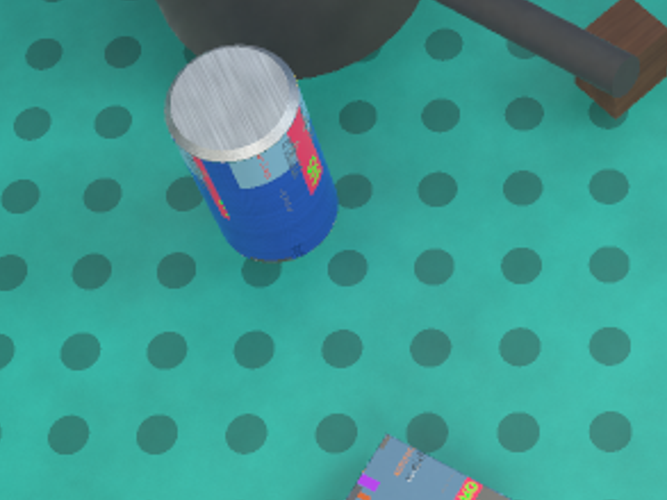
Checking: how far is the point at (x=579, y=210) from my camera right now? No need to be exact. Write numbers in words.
Eighty-nine centimetres.
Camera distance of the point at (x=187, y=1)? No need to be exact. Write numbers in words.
Ninety centimetres.
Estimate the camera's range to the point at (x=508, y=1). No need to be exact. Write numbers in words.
Eighty-two centimetres.
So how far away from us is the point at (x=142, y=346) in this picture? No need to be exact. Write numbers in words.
Ninety centimetres.
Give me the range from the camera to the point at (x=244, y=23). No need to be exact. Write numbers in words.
Ninety centimetres.
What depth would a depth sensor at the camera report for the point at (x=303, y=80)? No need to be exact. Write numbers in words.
Ninety-five centimetres.
